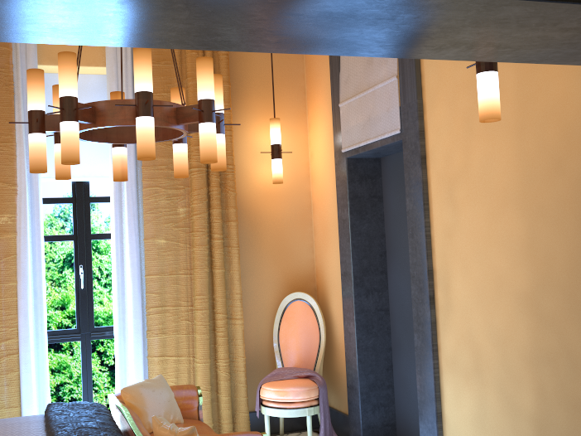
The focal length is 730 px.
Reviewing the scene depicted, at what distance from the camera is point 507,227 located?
3812mm

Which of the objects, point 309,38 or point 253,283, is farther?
point 253,283

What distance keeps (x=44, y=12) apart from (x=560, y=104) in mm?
2461

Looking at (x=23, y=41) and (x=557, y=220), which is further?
(x=557, y=220)

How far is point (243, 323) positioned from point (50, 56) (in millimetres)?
2604

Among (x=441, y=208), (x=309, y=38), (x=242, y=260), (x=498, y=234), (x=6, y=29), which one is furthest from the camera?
(x=242, y=260)

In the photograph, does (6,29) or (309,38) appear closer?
(6,29)

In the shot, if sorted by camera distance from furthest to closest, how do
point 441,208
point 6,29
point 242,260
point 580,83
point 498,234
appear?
1. point 242,260
2. point 441,208
3. point 498,234
4. point 580,83
5. point 6,29

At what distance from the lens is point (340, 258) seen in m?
5.68

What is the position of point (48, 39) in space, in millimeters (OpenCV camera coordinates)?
(-675, -497, 2015)

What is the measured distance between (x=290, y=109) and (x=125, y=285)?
2031 millimetres

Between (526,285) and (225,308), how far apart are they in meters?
2.68

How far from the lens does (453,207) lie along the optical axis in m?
4.27

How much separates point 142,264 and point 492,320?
283 centimetres

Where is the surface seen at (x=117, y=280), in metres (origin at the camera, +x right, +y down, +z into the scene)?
(-1.33, 0.48, 5.58)

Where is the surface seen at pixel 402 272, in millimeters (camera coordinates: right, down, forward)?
(812, 393, 5366)

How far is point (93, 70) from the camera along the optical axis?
579cm

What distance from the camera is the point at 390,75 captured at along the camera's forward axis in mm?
4814

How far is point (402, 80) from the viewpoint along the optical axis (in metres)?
4.69

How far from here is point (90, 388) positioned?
229 inches

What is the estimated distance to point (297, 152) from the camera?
6.26 metres

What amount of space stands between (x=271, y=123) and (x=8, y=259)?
7.49ft

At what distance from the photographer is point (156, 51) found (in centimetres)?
573
